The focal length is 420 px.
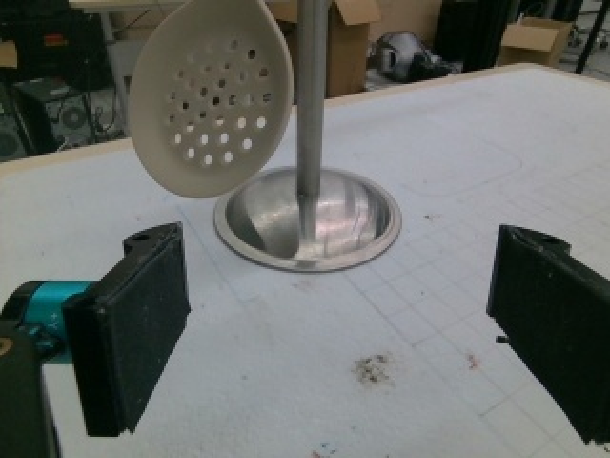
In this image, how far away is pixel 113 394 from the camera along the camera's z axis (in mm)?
63

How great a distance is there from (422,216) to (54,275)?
0.893ft

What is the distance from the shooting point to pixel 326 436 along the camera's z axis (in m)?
0.19

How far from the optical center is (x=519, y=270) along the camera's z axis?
3.52 inches

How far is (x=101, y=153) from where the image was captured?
1.472 feet

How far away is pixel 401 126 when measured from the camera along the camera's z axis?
1.590ft

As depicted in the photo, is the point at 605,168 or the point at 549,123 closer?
the point at 605,168

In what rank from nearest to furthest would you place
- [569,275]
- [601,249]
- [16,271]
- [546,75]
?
[569,275] → [16,271] → [601,249] → [546,75]

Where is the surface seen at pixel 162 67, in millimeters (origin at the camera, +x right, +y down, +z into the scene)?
(-91, -103, 262)

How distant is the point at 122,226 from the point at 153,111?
3.80 inches

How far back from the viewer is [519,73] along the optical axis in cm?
67.2

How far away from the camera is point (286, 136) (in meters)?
0.46

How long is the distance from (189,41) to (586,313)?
256mm

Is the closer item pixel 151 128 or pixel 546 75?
pixel 151 128

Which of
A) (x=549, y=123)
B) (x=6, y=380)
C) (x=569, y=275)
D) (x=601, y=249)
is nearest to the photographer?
(x=6, y=380)

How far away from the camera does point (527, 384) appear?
0.701 feet

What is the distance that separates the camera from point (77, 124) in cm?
150.5

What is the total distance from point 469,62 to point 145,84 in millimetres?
1540

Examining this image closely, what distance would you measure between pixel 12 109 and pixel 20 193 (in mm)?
1319

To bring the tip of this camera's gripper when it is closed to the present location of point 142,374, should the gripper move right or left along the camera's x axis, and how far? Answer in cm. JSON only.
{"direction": "left", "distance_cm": 3.6}

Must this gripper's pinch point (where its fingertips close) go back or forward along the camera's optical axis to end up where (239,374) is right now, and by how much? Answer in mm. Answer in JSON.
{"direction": "forward", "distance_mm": 101}

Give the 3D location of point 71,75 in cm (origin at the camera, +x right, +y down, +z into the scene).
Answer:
(-134.2, -88.1, 233.4)

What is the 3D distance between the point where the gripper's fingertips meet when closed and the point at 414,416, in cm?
12.7

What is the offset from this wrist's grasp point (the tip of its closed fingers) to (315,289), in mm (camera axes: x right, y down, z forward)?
(-1, 31, 153)

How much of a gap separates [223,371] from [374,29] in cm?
318.9

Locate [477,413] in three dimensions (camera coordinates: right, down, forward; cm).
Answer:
(8.4, 8.9, 20.1)

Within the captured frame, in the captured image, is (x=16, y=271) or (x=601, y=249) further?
(x=601, y=249)
